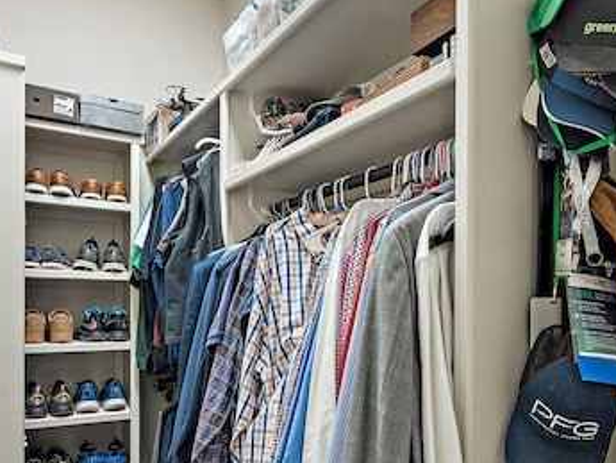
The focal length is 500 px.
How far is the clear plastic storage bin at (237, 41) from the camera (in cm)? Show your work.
Opposite edges: (249, 5), (230, 70)
Real size across the view ≈ 23.5 cm
Apparent size = √((249 - 230)² + (70 - 5)²) = 68 px
Distance = focal length × real size / apparent size = 500 × 23.5 / 68 = 172.8 cm
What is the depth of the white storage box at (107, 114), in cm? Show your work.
Opposite edges: (78, 108), (145, 120)
Real size across the view ≈ 32.6 cm
Apparent size = √((145 - 78)² + (120 - 108)²) = 68 px
Distance = focal length × real size / apparent size = 500 × 32.6 / 68 = 239.7 cm
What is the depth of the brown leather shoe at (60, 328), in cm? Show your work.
Opposite edges: (60, 308), (60, 343)
Real size across the view ≈ 16.1 cm
Apparent size = 343 - 308 = 35 px
Distance = focal length × real size / apparent size = 500 × 16.1 / 35 = 230.0 cm
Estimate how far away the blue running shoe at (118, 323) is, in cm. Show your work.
Opposite edges: (116, 305), (116, 341)
Real size across the view ≈ 17.6 cm
Apparent size = 341 - 305 = 36 px
Distance = focal length × real size / apparent size = 500 × 17.6 / 36 = 244.4 cm
